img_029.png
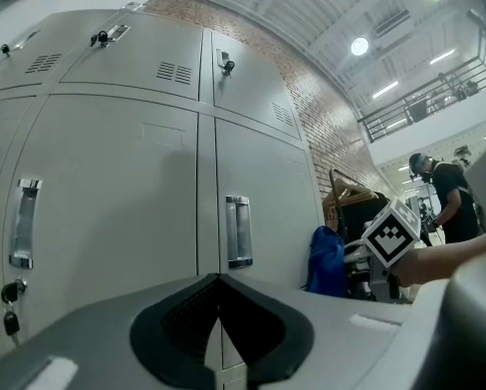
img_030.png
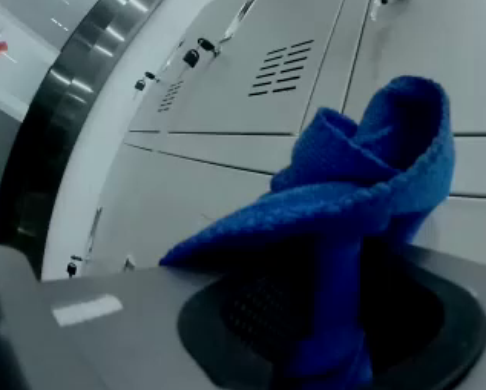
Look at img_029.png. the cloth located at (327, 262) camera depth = 25.3 centimeters
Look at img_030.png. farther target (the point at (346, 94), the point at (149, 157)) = the point at (149, 157)
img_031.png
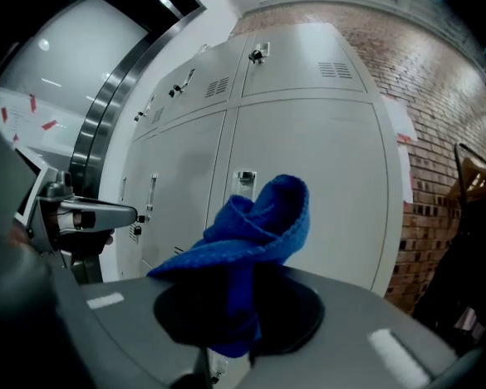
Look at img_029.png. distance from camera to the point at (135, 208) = 14.8 centimeters
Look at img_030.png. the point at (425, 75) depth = 9.3 centimeters
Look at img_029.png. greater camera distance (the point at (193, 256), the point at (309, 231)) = the point at (309, 231)
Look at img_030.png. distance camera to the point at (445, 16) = 8.2 centimeters
